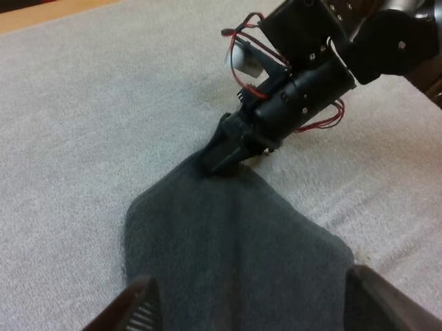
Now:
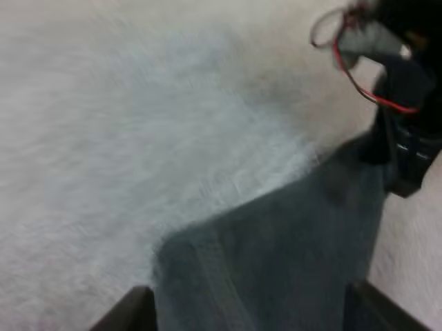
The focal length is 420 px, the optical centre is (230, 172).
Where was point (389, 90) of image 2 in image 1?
moved
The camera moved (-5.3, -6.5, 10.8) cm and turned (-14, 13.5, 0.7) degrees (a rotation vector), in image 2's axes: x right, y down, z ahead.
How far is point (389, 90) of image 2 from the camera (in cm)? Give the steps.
Match in image 1: it moved, so can't triangulate
Depth by eye ≈ 25.6 cm
